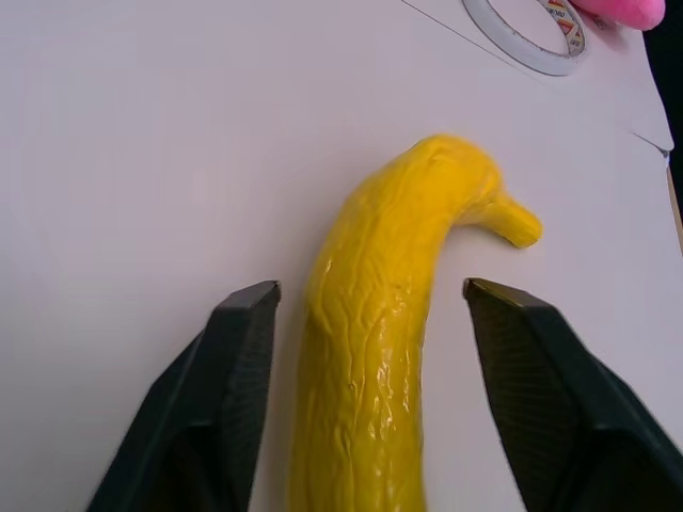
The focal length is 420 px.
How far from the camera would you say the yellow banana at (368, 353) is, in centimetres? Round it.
Maybe 9 cm.
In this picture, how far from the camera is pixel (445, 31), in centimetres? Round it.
Its depth is about 22 cm.
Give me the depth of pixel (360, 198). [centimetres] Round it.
It's 11 cm away.
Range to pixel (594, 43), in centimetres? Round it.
Somewhere near 30 cm.
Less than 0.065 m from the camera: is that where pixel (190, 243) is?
No
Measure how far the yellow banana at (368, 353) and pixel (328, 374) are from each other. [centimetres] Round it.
They're about 1 cm apart.
